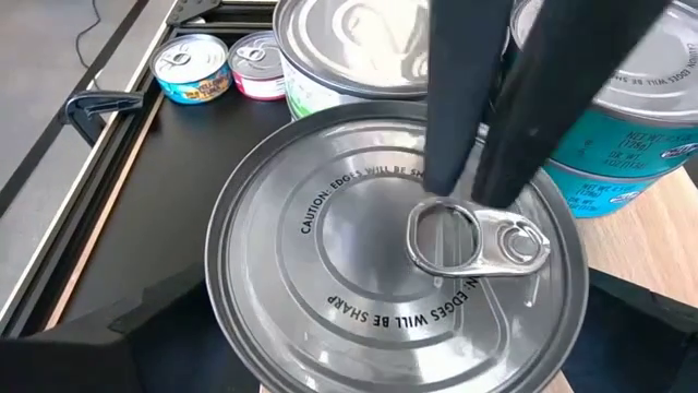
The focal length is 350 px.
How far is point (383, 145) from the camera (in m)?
0.097
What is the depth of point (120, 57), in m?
1.672
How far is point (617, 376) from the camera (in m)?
0.071
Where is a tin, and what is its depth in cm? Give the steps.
Location: (190, 69)
Endpoints: (154, 74), (227, 64)
Span in the image = sqrt((227 - 154)^2 + (74 - 64)^2) = 74 px
True span ≈ 7.9 cm
Depth = focal length * true span / span in the image = 350 * 7.9 / 74 = 37.4 cm
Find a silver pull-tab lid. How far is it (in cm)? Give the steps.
Location: (513, 245)
Endpoints: (407, 236), (544, 236)
Span in the image = 544 - 407 = 137 px
True span ≈ 3.2 cm
Depth = focal length * true span / span in the image = 350 * 3.2 / 137 = 8.2 cm
